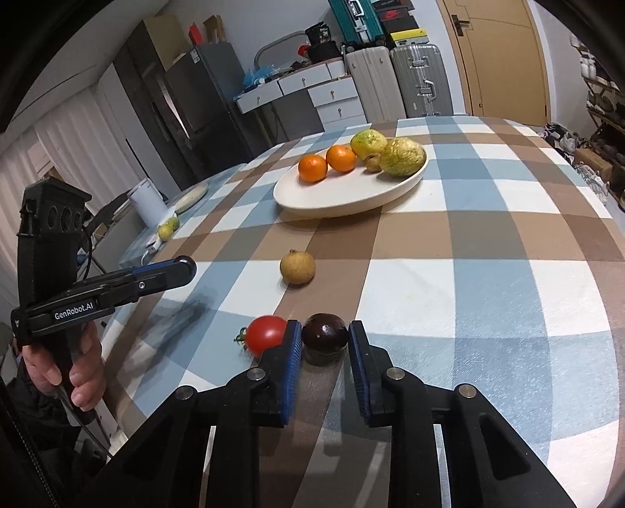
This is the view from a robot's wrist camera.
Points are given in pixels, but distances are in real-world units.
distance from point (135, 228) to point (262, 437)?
Around 138.9cm.
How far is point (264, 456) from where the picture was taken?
It's 10.9cm away.
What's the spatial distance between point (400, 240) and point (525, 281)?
Approximately 11.3cm.
